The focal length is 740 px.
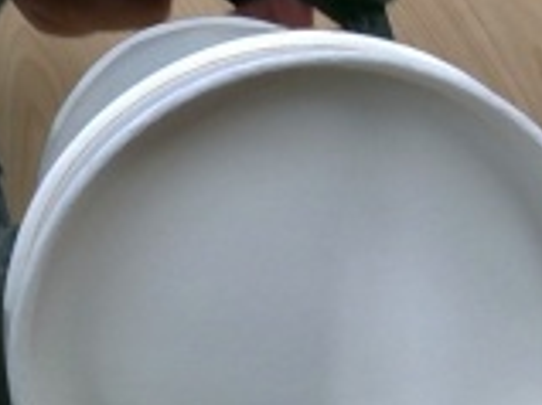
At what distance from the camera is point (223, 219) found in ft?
0.253

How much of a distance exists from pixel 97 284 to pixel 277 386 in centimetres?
2.3

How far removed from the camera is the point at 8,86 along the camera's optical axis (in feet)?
1.197

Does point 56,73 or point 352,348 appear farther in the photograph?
point 56,73

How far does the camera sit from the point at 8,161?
0.330 meters

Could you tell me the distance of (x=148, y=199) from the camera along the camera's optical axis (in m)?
0.076

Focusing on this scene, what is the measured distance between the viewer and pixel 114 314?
7.8 cm

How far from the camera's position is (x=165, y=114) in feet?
0.236

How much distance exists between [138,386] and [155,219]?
0.019 m

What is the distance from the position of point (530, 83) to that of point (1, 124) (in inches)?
9.43

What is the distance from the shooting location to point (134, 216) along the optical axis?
7.6cm

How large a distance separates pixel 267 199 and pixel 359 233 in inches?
0.41

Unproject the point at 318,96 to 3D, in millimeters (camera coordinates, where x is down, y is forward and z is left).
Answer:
(-10, 75, -5)

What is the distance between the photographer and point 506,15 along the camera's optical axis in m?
0.355

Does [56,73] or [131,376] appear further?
[56,73]

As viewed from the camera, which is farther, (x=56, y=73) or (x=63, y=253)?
(x=56, y=73)

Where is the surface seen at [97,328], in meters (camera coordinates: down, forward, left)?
(0.014, 0.078, 0.019)

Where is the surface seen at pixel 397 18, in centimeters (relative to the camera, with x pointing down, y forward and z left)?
(-8.7, 36.3, -5.9)

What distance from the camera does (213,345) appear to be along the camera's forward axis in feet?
0.262
